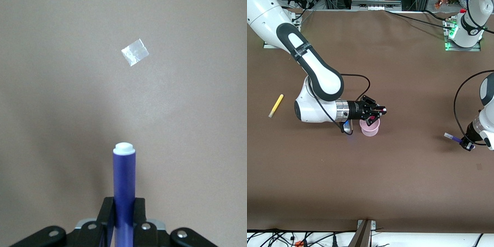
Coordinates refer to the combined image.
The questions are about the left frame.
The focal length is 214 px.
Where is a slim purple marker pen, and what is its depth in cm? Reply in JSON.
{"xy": [123, 183], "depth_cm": 14.5}
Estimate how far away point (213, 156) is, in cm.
30.0
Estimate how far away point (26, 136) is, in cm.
27.6
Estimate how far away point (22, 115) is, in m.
0.273
